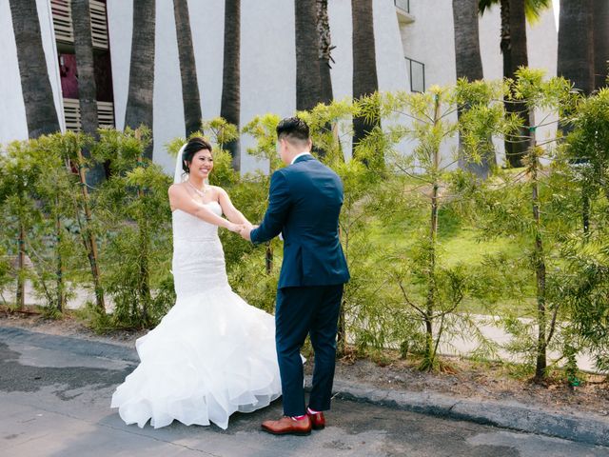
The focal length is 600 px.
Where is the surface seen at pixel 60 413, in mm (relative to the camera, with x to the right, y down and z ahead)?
(-2007, 1522, 4922)

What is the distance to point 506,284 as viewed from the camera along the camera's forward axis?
15.4 feet

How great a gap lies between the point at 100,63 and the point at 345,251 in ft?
68.6

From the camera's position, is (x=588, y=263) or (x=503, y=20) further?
(x=503, y=20)

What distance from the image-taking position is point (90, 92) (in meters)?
14.2

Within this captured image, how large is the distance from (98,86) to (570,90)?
21.8 meters

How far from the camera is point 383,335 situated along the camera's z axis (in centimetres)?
532

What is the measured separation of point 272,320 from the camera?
5.16 metres

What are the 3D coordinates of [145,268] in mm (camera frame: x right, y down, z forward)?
(-1798, 446, 6754)

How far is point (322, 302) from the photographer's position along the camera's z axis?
436 centimetres

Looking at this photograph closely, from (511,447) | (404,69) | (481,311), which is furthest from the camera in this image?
(404,69)

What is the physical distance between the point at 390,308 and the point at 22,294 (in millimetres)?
5578

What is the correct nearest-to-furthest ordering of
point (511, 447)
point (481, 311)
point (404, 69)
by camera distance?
1. point (511, 447)
2. point (481, 311)
3. point (404, 69)

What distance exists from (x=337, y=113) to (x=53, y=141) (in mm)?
3842

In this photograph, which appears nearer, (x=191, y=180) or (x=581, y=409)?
(x=581, y=409)

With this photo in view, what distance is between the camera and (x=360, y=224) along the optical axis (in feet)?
18.0

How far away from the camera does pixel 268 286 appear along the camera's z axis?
18.9 ft

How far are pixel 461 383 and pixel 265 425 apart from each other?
5.62ft

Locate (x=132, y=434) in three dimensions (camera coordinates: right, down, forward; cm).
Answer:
(-127, 152, 442)

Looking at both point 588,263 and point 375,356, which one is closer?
point 588,263

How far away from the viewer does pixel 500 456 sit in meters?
3.84

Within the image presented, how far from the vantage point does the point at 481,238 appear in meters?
4.76

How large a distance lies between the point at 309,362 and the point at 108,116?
1985 cm
